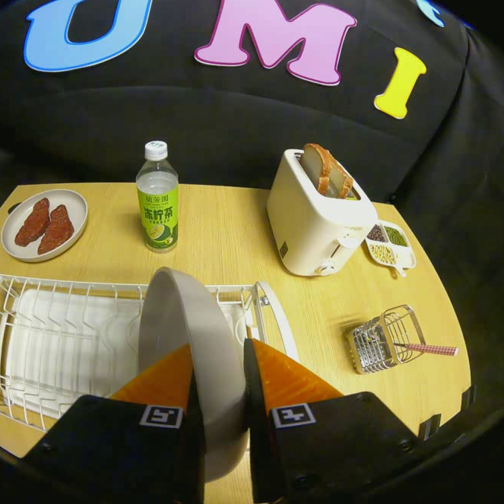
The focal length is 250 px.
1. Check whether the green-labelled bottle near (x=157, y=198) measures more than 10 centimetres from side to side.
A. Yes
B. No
B
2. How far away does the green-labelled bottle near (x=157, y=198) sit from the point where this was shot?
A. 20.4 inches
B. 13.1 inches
B
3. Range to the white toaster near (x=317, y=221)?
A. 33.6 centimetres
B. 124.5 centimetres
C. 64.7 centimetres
A
